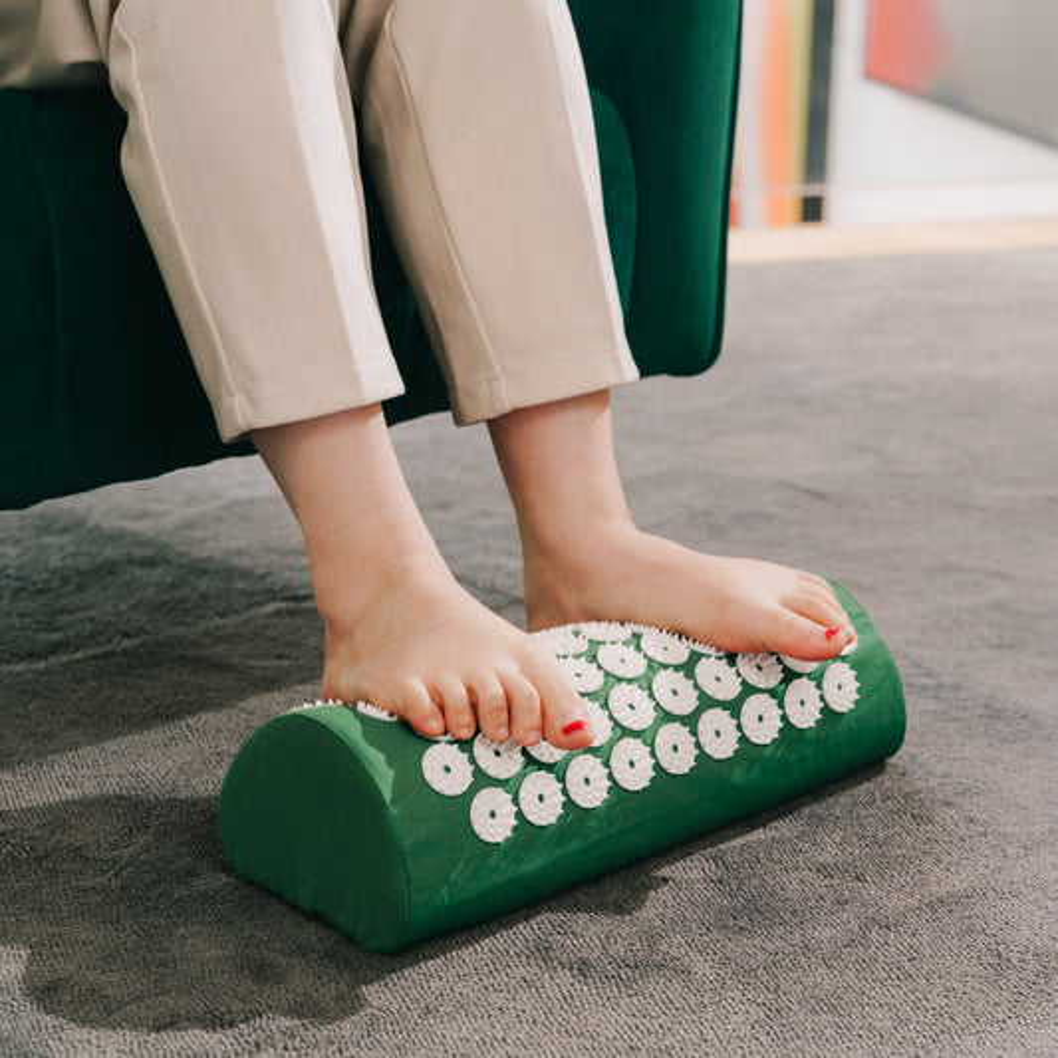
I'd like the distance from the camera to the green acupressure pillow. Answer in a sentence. As far as I can tell, the green acupressure pillow is 4.4 feet from the camera.
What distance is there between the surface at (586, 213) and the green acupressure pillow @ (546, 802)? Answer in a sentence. Measured point to point, the surface at (586, 213) and the green acupressure pillow @ (546, 802) are 1.4 feet apart.
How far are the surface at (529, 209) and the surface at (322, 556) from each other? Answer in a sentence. Between the surface at (529, 209) and the surface at (322, 556), the distance is 0.9 feet.
